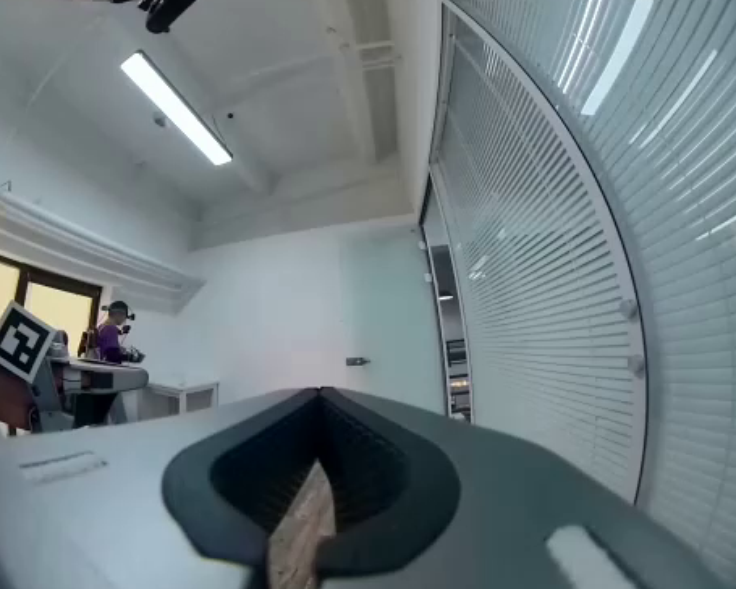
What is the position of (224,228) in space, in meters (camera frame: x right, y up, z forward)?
(-1.970, 0.896, 2.906)

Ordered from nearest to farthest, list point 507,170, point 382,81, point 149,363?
1. point 507,170
2. point 382,81
3. point 149,363

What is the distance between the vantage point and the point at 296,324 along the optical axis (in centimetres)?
248.0

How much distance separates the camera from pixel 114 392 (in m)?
0.199

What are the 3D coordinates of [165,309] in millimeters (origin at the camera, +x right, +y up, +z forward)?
(-2633, -262, 2549)

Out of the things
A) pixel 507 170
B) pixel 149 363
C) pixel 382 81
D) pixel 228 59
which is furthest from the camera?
pixel 149 363

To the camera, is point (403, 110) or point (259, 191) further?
point (259, 191)

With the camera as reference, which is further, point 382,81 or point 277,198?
point 277,198

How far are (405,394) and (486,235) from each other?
169.7 cm

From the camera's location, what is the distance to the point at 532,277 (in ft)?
2.534

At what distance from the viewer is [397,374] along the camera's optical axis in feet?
7.575

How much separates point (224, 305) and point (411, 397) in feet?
7.590

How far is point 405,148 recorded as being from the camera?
231.8 cm

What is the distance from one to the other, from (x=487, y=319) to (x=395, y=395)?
1.410 m

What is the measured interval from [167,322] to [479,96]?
3.776 m

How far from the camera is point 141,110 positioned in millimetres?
1302

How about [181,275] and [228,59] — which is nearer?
[228,59]

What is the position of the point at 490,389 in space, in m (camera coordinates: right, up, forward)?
(0.614, -0.467, 1.158)

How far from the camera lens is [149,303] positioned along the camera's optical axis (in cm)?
230.7

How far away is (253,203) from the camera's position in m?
2.924

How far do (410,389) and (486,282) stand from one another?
1.472 meters

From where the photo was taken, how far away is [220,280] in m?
2.671

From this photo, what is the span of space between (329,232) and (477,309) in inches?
72.35
